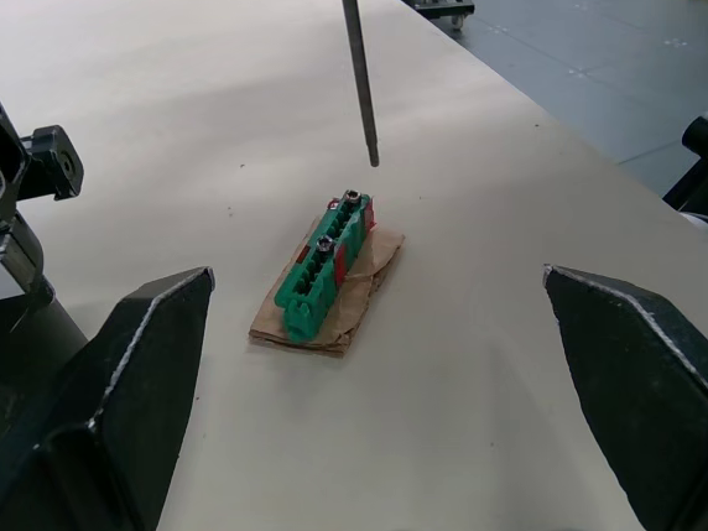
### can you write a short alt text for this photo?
a green and red part rests on a folded piece of brown material on a pale table, between two dark gripper fingers.

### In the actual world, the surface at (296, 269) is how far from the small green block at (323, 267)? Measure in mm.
7 mm.

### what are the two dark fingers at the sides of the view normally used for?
they're normally used for gripping and picking things up.

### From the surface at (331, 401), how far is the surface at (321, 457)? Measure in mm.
14 mm.

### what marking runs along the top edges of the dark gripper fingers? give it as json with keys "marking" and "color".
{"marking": "worn, scuffed line", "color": "whitish"}

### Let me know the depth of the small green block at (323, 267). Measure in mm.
130 mm.

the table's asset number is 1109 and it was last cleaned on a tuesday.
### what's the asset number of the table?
it's 1109

